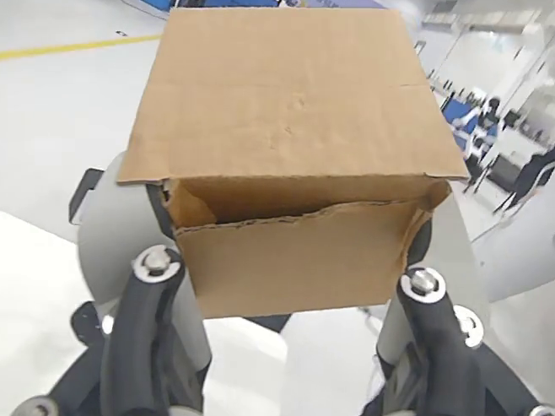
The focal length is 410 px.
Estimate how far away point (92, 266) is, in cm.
9.0
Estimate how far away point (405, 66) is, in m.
0.121
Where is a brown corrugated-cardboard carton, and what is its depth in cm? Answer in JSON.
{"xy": [287, 111], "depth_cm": 10.6}
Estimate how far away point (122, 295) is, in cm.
8.1
